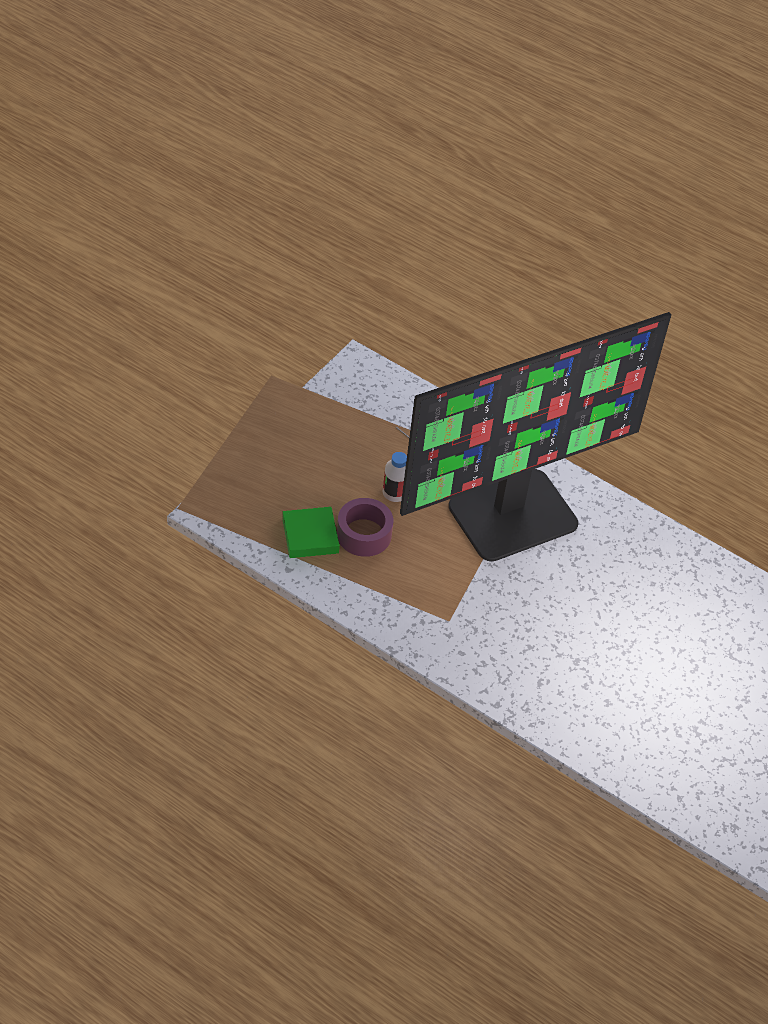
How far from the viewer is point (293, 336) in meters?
5.01

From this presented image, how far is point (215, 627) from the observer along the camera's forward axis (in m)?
4.36

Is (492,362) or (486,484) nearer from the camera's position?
(486,484)

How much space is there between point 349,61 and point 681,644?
3.14m

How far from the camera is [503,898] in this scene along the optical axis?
12.982 ft

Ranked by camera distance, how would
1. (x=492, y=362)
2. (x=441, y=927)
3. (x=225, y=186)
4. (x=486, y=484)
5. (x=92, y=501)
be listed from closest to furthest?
(x=486, y=484), (x=441, y=927), (x=92, y=501), (x=492, y=362), (x=225, y=186)

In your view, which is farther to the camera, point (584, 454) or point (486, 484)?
point (584, 454)

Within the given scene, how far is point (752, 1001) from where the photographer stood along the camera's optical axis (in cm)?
384.6

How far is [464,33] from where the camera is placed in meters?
5.96

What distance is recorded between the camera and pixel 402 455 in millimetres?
3396

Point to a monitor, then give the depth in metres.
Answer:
(526,435), 3.257 metres

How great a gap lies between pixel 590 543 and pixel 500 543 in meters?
0.18

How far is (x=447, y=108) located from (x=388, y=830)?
263.8cm

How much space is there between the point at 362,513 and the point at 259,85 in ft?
8.89

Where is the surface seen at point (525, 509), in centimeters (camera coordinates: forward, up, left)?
(345.6, 0.5, -27.8)

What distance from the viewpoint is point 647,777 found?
10.191 ft

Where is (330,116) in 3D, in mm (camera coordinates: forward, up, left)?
(5635, 1267, 171)

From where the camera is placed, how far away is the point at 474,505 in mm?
3453
